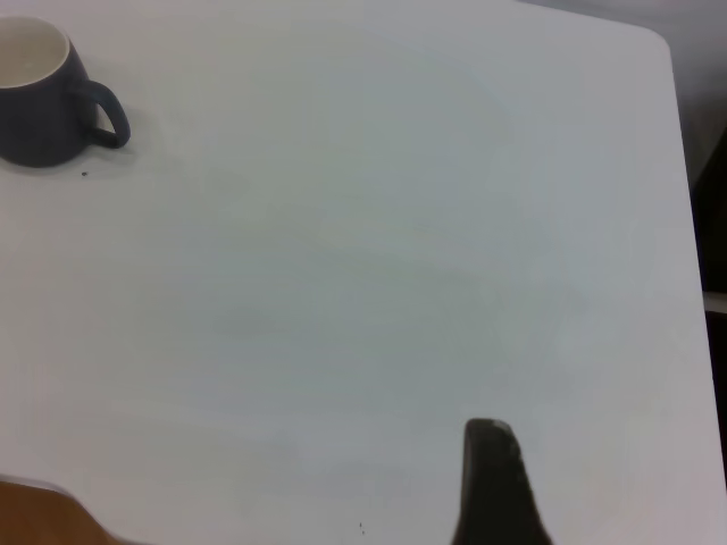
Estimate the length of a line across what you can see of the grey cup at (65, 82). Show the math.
True span ≈ 10.0 cm
Edge pixels: (65, 34), (65, 162)
Apparent span = 162 - 34 = 128 px
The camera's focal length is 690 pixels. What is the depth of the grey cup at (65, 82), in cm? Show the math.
Distance from the camera = focal length · true span / apparent span = 690 · 10.0 / 128 = 53.9 cm
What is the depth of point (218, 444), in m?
0.467
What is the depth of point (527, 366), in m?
0.521
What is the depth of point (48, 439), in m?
0.458
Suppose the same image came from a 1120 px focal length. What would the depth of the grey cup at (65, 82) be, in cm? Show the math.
Distance from the camera = focal length · true span / apparent span = 1120 · 10.0 / 128 = 87.5 cm
